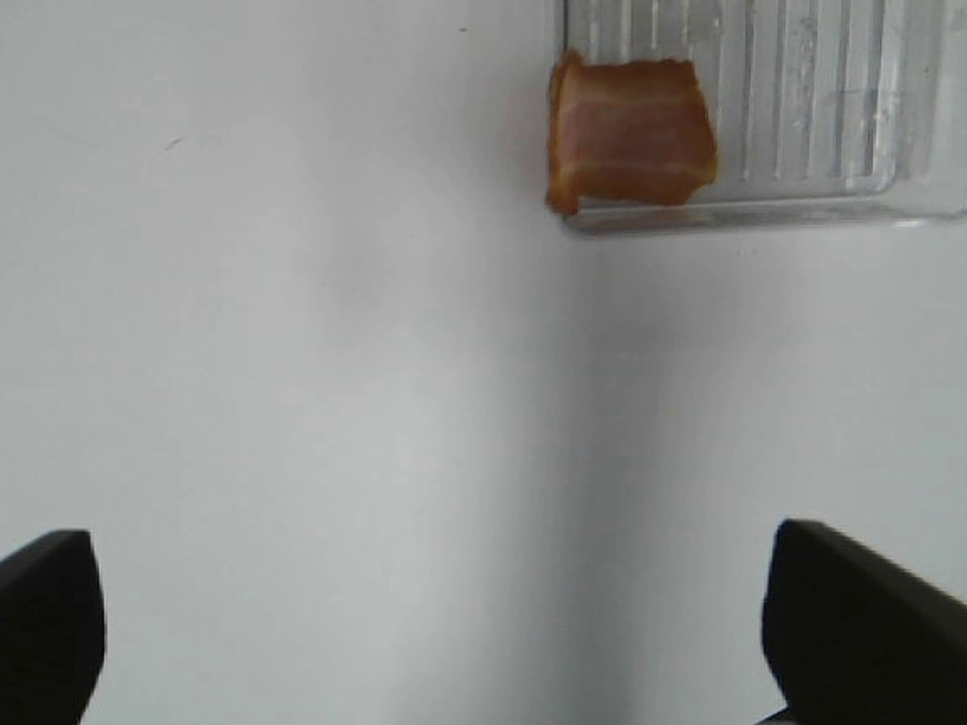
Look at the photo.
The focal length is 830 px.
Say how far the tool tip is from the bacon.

221 millimeters

